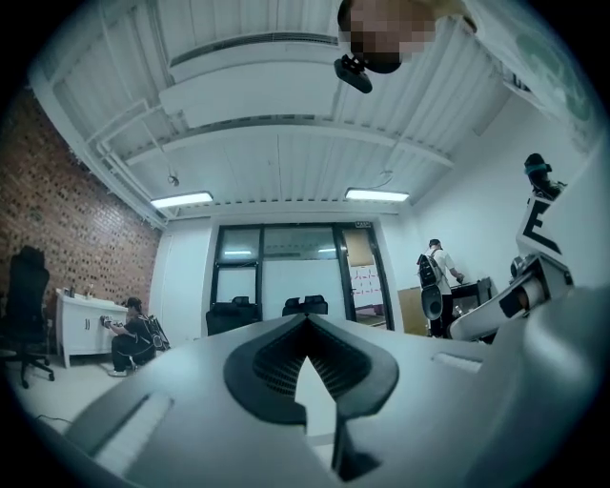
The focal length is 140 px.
At what distance from the camera does the spot at x=233, y=278 appear?
8.4 ft

Kindly provide the distance between the spot at x=213, y=195 and the spot at x=223, y=232.
2.7 ft

Depth of the spot at x=223, y=232 from the viewer?
9.6 ft

Estimate depth: the spot at x=213, y=195.
8.0 ft

Find the distance between the spot at x=208, y=265 and the camera.
7.9 ft

What's the as-the-crow-flies distance from the spot at x=233, y=278 to the spot at x=218, y=317?
3.2 ft

Tell me how far into the scene the spot at x=218, y=317 sits, measured from the camera.
5.5 ft

